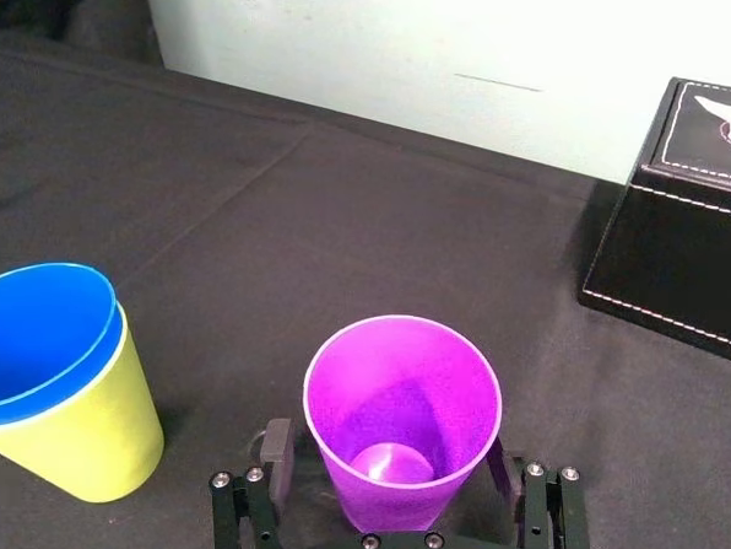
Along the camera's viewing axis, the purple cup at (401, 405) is 8.3 inches out.
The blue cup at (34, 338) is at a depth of 7.7 inches.
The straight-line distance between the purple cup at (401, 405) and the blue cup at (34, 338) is 6.1 inches.
